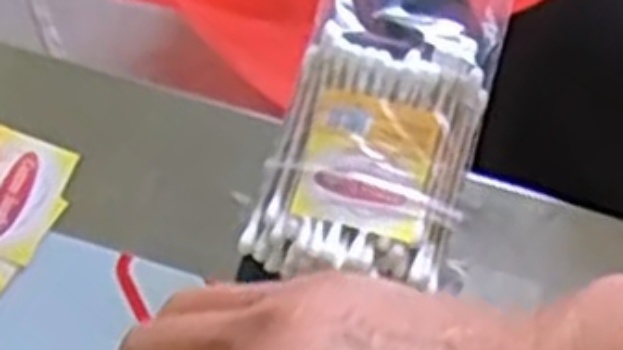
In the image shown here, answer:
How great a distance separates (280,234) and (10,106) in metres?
0.100

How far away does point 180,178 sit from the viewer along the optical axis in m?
0.406

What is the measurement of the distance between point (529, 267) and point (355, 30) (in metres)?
0.095

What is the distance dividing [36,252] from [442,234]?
12.7 centimetres

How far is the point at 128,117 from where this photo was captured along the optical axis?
412 millimetres

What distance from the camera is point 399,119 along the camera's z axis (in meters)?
0.395

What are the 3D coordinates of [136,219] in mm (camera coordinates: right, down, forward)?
(-55, 14, 402)

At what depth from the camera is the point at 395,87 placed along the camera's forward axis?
1.309 ft

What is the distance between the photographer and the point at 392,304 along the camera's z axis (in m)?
0.322

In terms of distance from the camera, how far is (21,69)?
0.416 metres

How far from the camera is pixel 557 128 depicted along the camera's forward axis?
0.416m

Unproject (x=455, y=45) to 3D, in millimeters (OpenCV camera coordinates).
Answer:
(47, -42, 406)

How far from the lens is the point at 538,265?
0.396m

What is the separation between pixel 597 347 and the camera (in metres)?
0.299

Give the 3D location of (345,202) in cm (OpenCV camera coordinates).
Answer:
(1.1, 0.9, 38.8)
